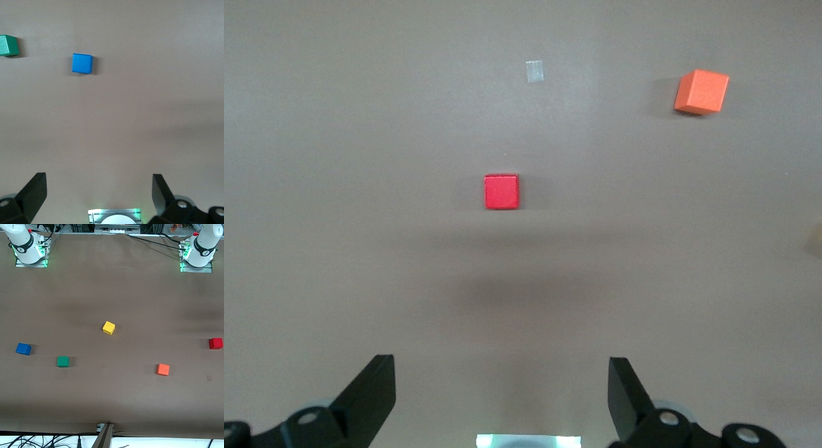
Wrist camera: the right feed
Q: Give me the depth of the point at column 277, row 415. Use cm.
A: 67 cm.
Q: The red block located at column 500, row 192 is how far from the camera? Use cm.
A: 53 cm.
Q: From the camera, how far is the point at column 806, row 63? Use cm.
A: 54 cm.
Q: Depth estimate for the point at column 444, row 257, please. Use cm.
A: 60 cm.
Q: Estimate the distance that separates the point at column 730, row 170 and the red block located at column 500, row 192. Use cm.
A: 37 cm.
